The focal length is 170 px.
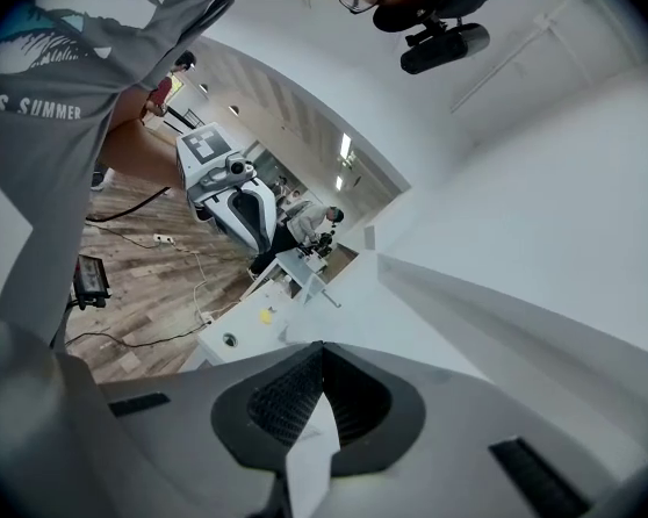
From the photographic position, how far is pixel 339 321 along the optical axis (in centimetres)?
118.0

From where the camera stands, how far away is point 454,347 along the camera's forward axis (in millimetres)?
424

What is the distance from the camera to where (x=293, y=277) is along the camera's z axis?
6.171ft

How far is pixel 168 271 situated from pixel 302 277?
140.7 centimetres

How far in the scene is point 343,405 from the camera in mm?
81

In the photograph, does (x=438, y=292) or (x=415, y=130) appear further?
(x=415, y=130)

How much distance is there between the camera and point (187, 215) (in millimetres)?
2264

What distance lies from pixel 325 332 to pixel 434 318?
2.482 feet

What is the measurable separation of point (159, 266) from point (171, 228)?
741mm

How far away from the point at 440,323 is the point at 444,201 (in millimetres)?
841

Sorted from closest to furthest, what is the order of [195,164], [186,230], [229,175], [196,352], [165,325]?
1. [195,164]
2. [229,175]
3. [196,352]
4. [165,325]
5. [186,230]

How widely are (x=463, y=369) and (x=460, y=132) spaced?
2048 mm

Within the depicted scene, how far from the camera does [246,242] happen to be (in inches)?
7.76

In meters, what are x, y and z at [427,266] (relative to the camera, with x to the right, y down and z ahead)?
(0.409, 0.029, 0.634)

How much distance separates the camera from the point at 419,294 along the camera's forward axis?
2.565ft

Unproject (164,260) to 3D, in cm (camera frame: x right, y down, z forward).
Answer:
(-156.7, 1.3, 138.1)

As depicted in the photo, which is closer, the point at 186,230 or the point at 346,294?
the point at 346,294

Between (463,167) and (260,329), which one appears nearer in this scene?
(260,329)

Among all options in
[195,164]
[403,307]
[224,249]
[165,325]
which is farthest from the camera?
[224,249]

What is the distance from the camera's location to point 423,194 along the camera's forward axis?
127.9 cm

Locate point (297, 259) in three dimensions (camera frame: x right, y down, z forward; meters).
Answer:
(-0.358, 0.007, 2.395)

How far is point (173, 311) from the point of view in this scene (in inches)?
44.80

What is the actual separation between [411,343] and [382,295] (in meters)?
0.481
